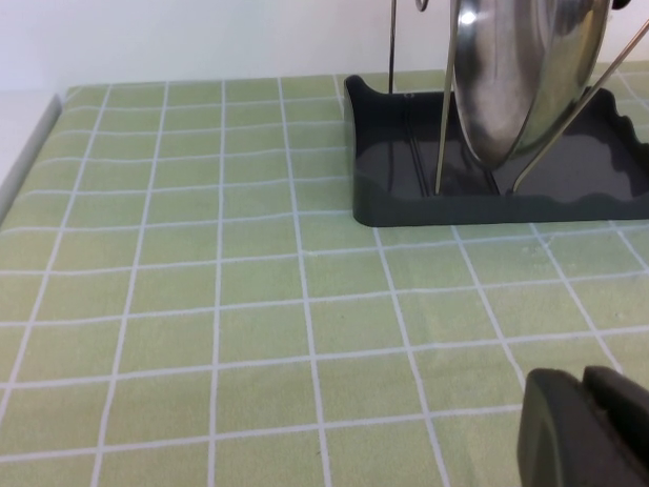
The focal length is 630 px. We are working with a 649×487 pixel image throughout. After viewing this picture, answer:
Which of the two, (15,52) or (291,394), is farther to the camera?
(15,52)

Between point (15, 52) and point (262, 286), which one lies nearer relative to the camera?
point (262, 286)

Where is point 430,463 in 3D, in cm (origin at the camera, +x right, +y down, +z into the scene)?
(4.8, 9.9, 28.5)

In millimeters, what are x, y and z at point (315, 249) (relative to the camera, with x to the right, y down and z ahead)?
(-6, 4, 406)

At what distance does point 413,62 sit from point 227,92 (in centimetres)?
17.9

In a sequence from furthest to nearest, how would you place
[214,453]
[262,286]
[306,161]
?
1. [306,161]
2. [262,286]
3. [214,453]

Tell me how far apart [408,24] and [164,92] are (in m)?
0.233

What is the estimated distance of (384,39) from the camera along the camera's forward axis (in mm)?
596

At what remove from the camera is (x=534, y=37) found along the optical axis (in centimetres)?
35.7

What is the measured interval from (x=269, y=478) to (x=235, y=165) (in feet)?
0.883

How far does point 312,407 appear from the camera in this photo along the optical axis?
31.0cm

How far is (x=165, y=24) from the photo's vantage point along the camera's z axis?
575 millimetres

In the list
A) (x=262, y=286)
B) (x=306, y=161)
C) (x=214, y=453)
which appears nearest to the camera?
(x=214, y=453)

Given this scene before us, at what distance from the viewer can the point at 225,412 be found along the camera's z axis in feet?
1.012

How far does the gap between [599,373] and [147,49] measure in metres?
0.561

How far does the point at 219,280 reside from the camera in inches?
15.16

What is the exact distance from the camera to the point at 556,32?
0.328 m

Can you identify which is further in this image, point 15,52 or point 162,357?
point 15,52

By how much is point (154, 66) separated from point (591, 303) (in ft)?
1.437

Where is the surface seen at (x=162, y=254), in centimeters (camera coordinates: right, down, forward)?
(-10.3, 0.7, 40.6)

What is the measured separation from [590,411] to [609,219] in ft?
1.190

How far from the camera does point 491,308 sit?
0.361 meters

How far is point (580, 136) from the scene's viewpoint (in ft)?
1.686
